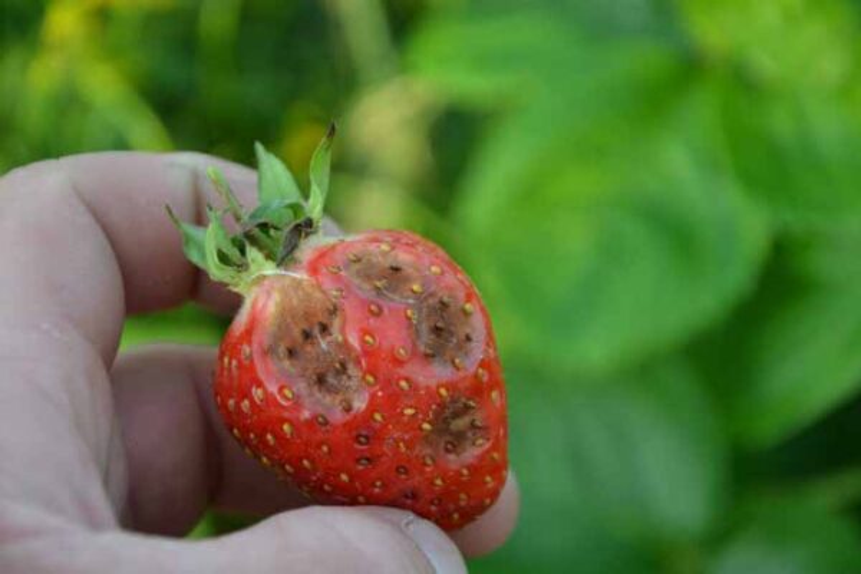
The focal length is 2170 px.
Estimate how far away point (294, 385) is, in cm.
24.5
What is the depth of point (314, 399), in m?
0.25
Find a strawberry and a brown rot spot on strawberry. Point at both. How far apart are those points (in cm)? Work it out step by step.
Strawberry: at (355, 356), depth ≈ 24.5 cm
Brown rot spot on strawberry: at (312, 347), depth ≈ 24.5 cm
Difference across the image ≈ 0.5 cm
Depth difference = 24.5 − 24.5 = 0.0 cm
Distance = √(difference across the image² + depth difference²) = √(0.5² + 0.0²) = 0.5 cm
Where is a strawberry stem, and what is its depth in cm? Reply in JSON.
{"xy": [260, 223], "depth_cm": 24.9}
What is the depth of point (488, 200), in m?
0.36
